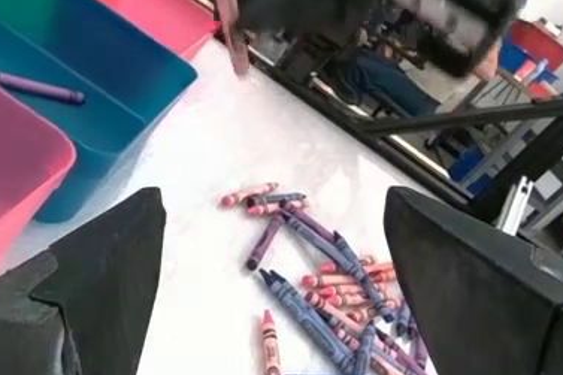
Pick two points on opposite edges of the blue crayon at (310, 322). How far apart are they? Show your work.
Actual size ≈ 8.8 cm
Edge pixels: (263, 270), (350, 366)
Size in pixels = √((350 - 263)² + (366 - 270)²) = 130 px
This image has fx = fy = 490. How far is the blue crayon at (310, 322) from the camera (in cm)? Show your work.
Depth = focal length · actual size / size in pixels = 490 · 8.8 / 130 = 33.2 cm
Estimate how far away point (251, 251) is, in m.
0.389
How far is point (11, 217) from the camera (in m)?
0.191
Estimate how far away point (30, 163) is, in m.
0.248
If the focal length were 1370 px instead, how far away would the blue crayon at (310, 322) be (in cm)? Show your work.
Depth = focal length · actual size / size in pixels = 1370 · 8.8 / 130 = 92.7 cm
